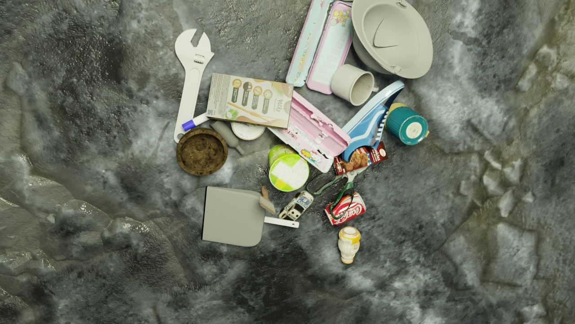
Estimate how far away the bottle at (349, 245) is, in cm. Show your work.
Edges: (350, 226), (346, 263)
Real span ≈ 11.1 cm
Span in the image = sqrt((350 - 346)^2 + (263 - 226)^2) = 37 px
Focal length ≈ 410 px
Depth = focal length * real span / span in the image = 410 * 11.1 / 37 = 123.0 cm
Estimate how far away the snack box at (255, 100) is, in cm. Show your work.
Edges: (208, 95), (290, 107)
Real span ≈ 19.0 cm
Span in the image = sqrt((290 - 208)^2 + (107 - 95)^2) = 83 px
Depth = focal length * real span / span in the image = 410 * 19.0 / 83 = 93.9 cm
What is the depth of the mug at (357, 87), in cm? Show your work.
Edges: (337, 69), (376, 91)
Real span ≈ 10.9 cm
Span in the image = sqrt((376 - 337)^2 + (91 - 69)^2) = 45 px
Depth = focal length * real span / span in the image = 410 * 10.9 / 45 = 99.3 cm
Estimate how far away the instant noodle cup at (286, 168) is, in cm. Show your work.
Edges: (285, 144), (285, 191)
Real span ≈ 11.8 cm
Span in the image = 191 - 144 = 47 px
Depth = focal length * real span / span in the image = 410 * 11.8 / 47 = 102.9 cm
